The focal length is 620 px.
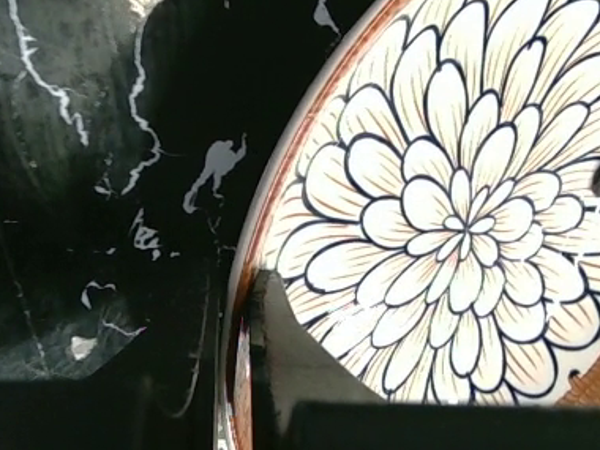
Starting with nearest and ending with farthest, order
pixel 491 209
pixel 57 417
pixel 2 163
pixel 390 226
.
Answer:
pixel 57 417, pixel 2 163, pixel 390 226, pixel 491 209

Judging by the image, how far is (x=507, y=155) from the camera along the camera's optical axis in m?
0.203

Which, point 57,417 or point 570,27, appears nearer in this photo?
point 57,417

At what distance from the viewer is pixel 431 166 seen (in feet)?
0.608

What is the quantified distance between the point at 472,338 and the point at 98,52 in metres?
0.171

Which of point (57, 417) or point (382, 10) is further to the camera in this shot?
point (382, 10)

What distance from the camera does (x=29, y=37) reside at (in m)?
0.110

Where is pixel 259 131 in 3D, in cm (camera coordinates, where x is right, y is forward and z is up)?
(-1.0, 15.7, 2.4)

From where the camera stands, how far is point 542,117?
205 millimetres

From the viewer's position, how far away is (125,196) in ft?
0.448

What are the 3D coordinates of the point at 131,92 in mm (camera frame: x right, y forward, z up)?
(-36, 129, 29)

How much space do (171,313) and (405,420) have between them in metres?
0.072

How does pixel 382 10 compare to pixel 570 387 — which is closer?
pixel 382 10

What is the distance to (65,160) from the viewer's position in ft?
0.406

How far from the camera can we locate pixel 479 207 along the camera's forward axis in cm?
20.7

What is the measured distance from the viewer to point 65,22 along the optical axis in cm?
11.4

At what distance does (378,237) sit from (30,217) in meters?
0.100

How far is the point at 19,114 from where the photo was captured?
0.114 m

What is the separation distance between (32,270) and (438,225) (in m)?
0.123

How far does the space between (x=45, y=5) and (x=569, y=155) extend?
0.589 feet

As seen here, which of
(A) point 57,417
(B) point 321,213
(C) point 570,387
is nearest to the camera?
(A) point 57,417

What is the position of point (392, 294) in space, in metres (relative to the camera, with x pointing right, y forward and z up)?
(0.029, 0.199, -0.022)

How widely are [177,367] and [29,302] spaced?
0.196 feet
